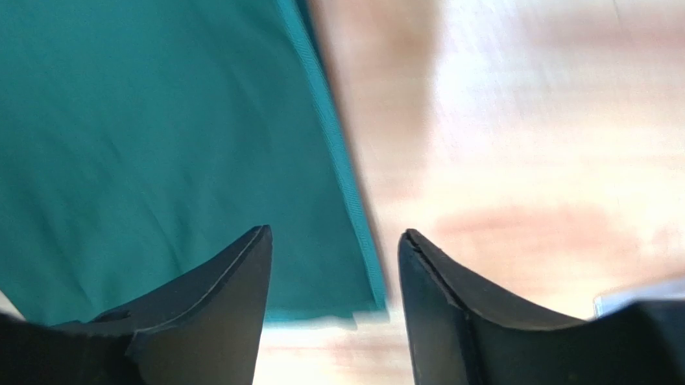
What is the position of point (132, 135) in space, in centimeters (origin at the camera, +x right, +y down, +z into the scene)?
(-11.0, -3.0, 21.6)

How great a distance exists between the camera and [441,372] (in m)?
0.086

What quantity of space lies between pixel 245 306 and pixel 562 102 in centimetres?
16.1

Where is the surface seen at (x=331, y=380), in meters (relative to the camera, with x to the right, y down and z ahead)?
(-0.008, 0.136, 0.302)

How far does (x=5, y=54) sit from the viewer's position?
201 mm

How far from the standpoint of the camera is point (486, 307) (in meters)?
0.078

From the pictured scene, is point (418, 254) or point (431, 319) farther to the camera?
point (418, 254)

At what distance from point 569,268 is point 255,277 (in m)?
0.187

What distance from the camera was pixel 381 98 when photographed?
7.59 inches

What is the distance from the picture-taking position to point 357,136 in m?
0.204

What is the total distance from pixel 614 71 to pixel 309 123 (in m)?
0.135

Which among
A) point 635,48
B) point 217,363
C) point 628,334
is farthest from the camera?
point 635,48

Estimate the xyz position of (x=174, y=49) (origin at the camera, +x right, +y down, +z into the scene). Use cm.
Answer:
(-7.8, -6.6, 19.1)

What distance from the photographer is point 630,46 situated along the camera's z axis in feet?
0.560

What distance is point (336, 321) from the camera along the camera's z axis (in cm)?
27.0

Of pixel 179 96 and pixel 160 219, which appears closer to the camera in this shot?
pixel 179 96

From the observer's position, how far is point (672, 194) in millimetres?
201

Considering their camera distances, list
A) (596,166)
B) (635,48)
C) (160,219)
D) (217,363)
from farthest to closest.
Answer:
(160,219)
(596,166)
(635,48)
(217,363)

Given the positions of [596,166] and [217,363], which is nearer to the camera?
[217,363]

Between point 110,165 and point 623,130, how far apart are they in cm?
25.8

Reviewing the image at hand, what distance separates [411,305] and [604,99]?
0.445 ft

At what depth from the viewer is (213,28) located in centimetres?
18.4

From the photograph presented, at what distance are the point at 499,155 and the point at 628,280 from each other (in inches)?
4.25
